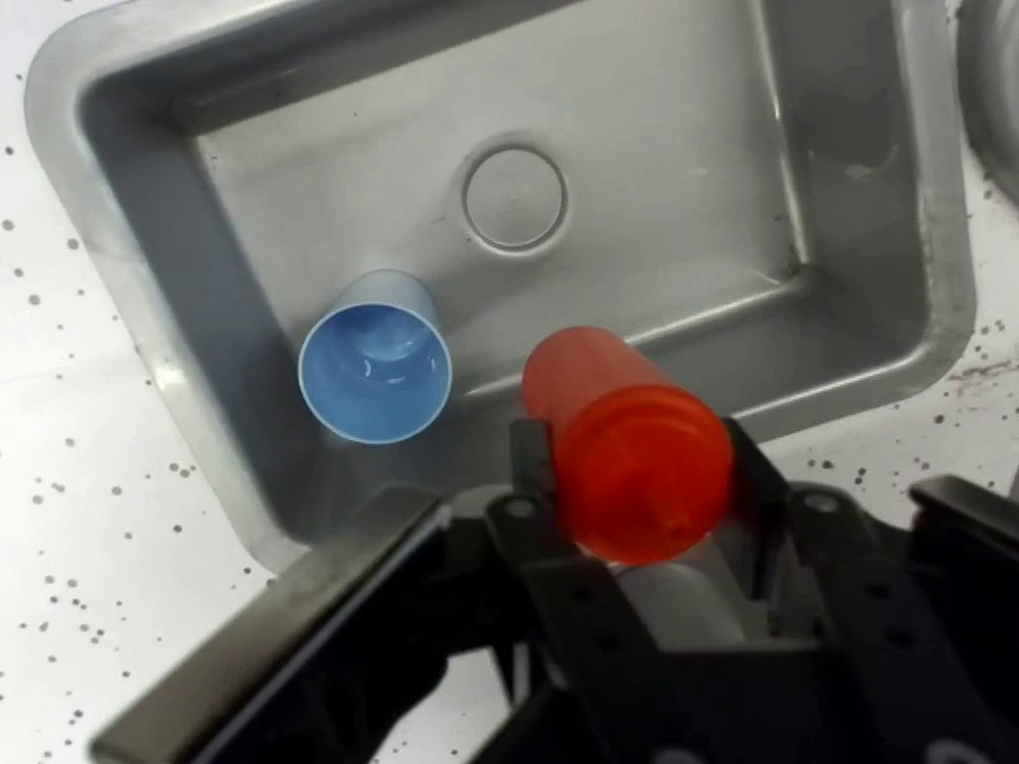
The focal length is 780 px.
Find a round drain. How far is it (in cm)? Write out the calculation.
Location: (515, 198)
Edges: (477, 162), (549, 233)
Size in pixels = √((549 − 477)² + (233 − 162)²) = 101 px
Actual size ≈ 3.8 cm
Distance from the camera = focal length × actual size ÷ size in pixels = 780 × 3.8 ÷ 101 = 29.3 cm
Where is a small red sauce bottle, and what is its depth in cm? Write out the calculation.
Location: (617, 424)
Edges: (553, 465), (715, 413)
Size in pixels = √((715 − 553)² + (465 − 413)²) = 170 px
Actual size ≈ 3.2 cm
Distance from the camera = focal length × actual size ÷ size in pixels = 780 × 3.2 ÷ 170 = 14.7 cm
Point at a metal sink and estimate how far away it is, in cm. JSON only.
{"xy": [166, 386], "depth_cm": 24.0}
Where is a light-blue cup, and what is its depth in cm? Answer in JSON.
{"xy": [375, 365], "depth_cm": 28.7}
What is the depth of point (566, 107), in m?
0.284
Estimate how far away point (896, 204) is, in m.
0.243
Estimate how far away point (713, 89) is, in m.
0.282
